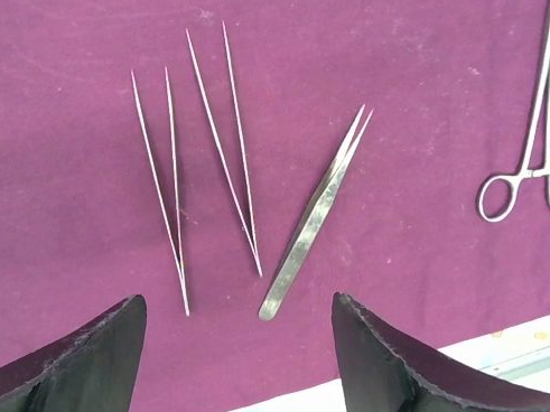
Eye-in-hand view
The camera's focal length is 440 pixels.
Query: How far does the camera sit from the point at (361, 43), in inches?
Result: 8.7 inches.
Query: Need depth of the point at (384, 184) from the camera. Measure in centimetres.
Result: 24.6 centimetres.
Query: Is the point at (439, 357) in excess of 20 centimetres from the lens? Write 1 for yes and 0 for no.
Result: 0
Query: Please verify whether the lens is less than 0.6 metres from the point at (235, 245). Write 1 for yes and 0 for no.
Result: 1
